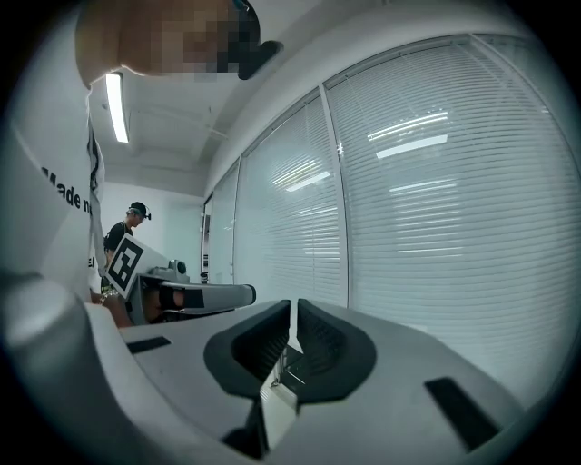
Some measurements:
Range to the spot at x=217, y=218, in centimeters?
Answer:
Around 182.5cm.
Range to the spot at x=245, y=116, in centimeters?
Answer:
Around 154.4cm.
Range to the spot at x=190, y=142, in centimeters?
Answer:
Around 212.0cm.
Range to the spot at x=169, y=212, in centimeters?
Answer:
Around 229.7cm.
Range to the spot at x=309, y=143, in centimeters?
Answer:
Around 69.8cm.
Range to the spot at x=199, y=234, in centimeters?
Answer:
Around 263.8cm.
